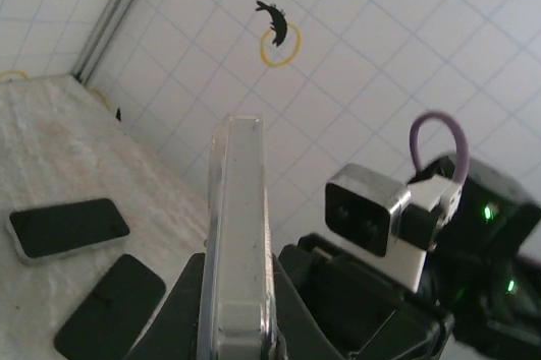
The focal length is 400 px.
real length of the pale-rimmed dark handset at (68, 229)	14.3 cm
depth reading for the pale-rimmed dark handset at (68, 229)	49.2 cm
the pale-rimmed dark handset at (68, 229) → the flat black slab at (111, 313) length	11.7 cm
